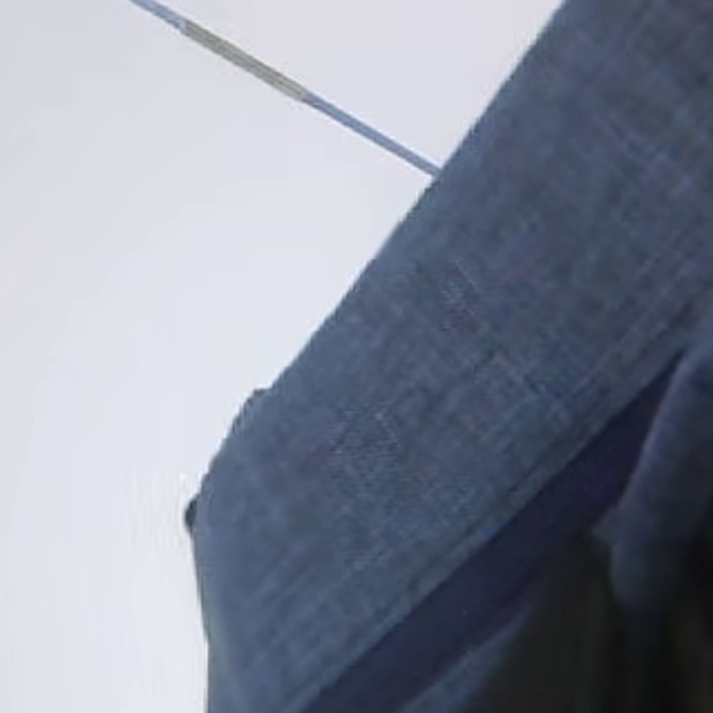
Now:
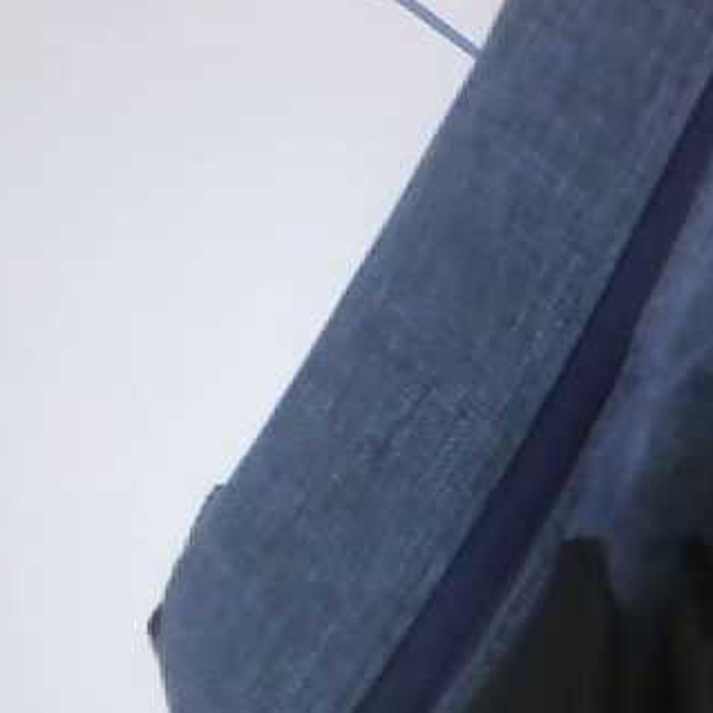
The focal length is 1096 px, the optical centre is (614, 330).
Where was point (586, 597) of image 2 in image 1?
on the gripper
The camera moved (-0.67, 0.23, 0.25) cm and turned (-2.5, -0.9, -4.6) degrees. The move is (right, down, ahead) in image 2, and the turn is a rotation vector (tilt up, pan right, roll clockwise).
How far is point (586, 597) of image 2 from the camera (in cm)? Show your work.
Same point in image 1: it moves with the camera, so can't triangulate
Depth by eye ~ 10.1 cm
